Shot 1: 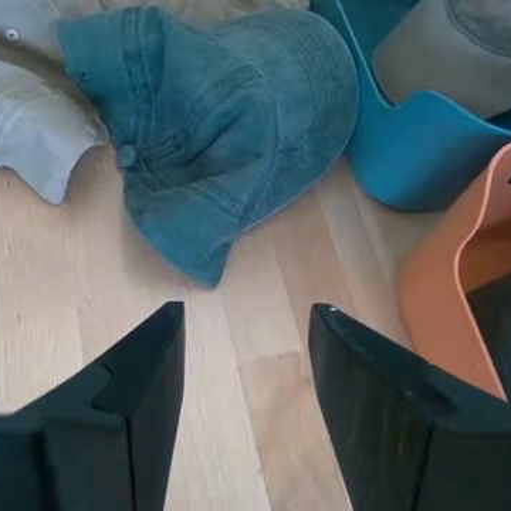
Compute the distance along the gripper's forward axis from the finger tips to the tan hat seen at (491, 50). 292 millimetres.
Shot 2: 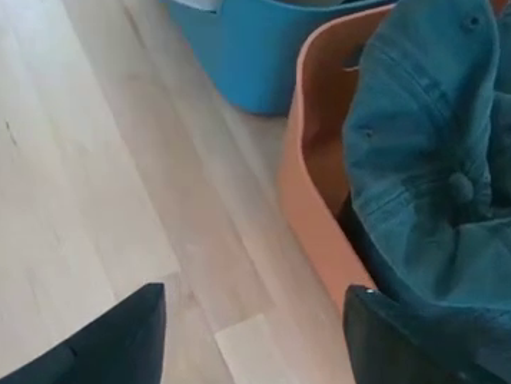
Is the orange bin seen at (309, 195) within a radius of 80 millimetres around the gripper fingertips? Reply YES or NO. NO.
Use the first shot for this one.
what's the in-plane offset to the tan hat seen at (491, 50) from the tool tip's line 210 millimetres to the right / 80 millimetres up.
